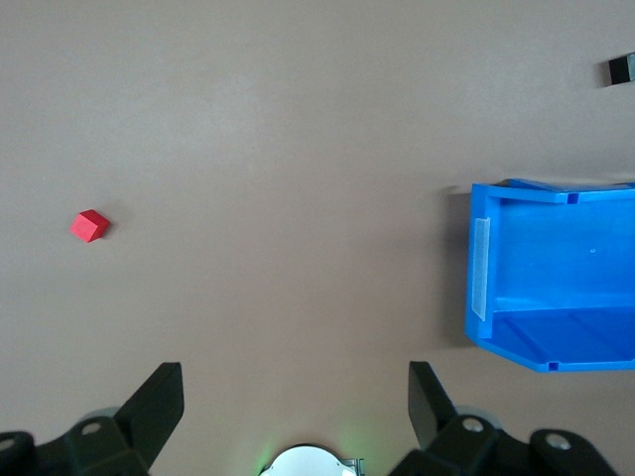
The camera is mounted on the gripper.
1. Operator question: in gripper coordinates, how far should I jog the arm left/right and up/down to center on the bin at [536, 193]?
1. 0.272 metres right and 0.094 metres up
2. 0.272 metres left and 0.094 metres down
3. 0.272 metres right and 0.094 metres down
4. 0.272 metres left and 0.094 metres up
1
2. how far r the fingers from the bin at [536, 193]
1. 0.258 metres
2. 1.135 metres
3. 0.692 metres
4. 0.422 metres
4
